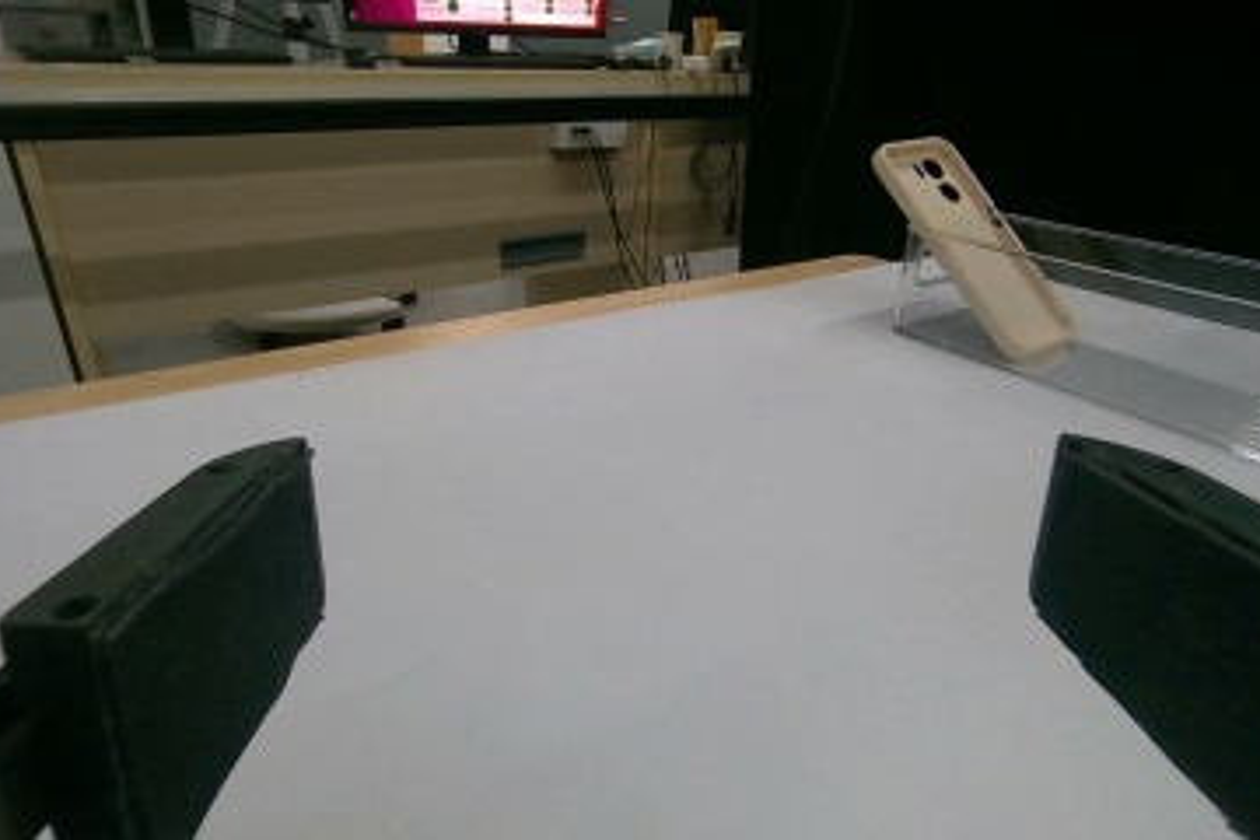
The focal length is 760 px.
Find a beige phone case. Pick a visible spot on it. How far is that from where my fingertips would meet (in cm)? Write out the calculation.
Where the fingertips would meet: pixel (657, 470), depth ~ 11.4 cm
Beige phone case: pixel (922, 173), depth ~ 52.7 cm
Ahead = object depth - fingertip depth = 52.7 - 11.4 = 41.3 cm
Right of the fingertips ~ 22.0 cm
Down from the fingertips ~ -18.0 cm
Total distance = sqrt(ahead**2 + right**2 + down**2) = sqrt(41.3**2 + 22.0**2 + (-18.0)**2) = 50.1 cm
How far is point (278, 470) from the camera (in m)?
0.084
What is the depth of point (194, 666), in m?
0.066
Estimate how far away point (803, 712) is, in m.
0.219
